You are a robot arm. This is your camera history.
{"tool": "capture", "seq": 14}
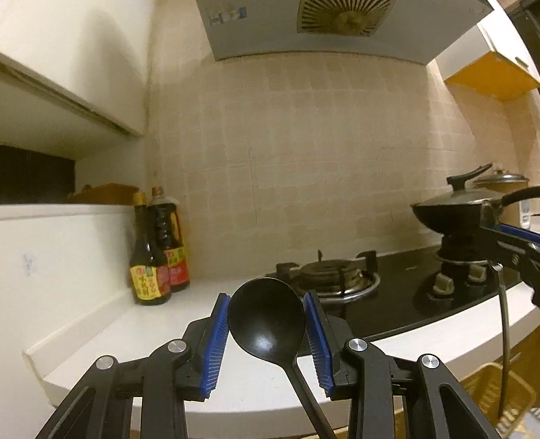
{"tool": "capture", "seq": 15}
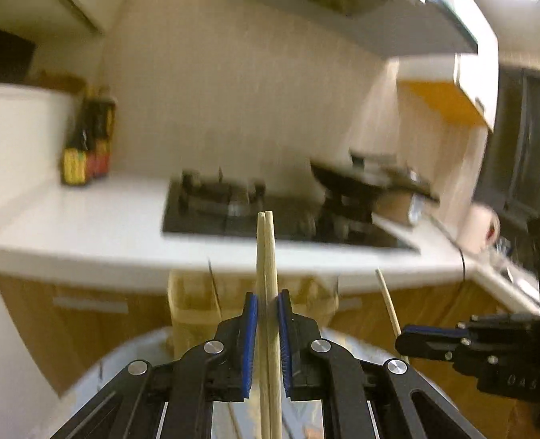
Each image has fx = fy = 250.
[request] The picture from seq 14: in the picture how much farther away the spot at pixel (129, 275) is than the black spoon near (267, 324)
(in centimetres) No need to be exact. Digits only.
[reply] 44
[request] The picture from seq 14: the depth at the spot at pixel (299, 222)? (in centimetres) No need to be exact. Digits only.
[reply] 78
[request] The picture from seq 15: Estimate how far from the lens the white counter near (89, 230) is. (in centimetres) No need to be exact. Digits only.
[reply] 34
